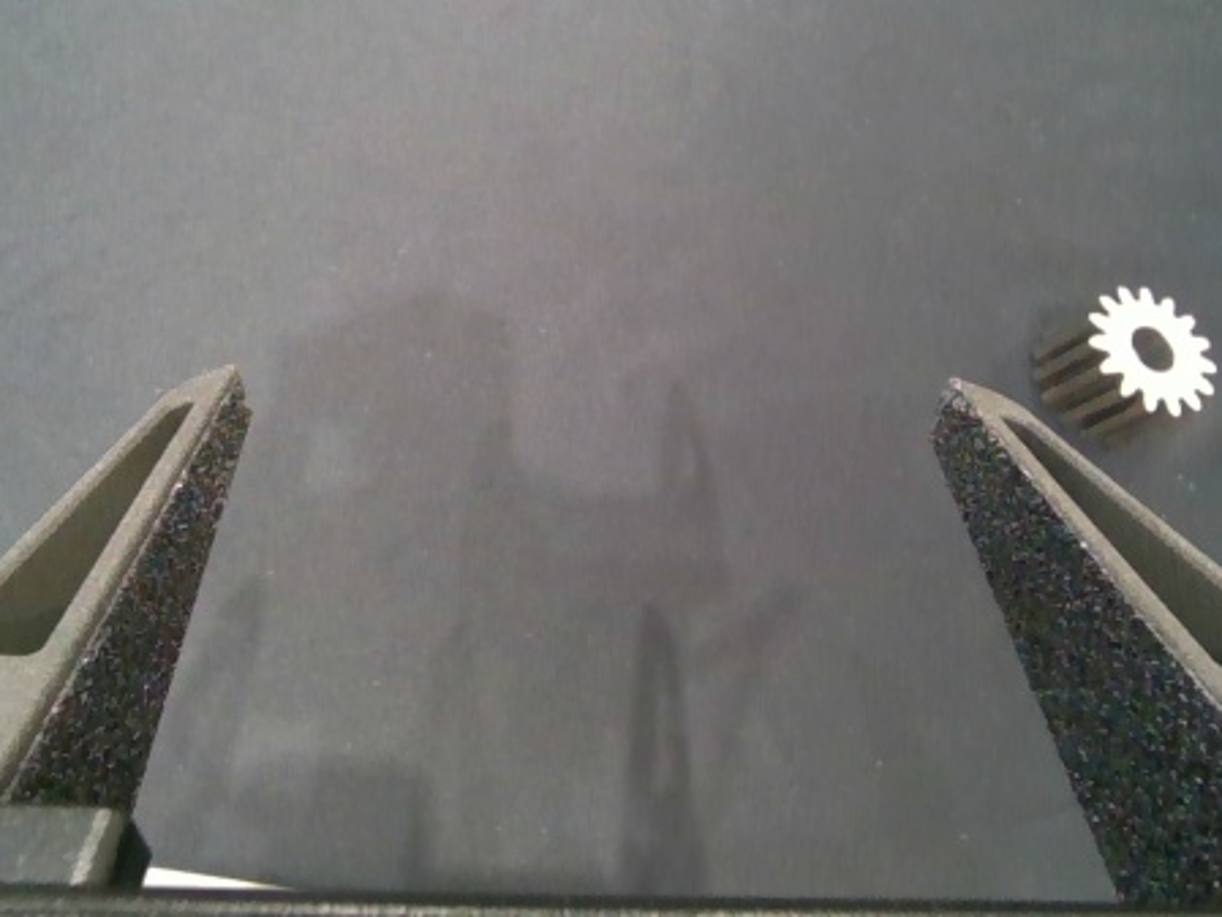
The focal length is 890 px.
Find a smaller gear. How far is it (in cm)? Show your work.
Location: (1125, 368)
Edges: (1100, 299), (1142, 417)
Span in the image = √((1142 - 1100)² + (417 - 299)²) = 125 px
Physical span ≈ 3.7 cm
Depth = focal length · physical span / span in the image = 890 · 3.7 / 125 = 26.3 cm
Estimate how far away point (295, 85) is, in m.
0.261
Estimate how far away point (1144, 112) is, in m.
0.328
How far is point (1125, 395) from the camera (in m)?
0.252
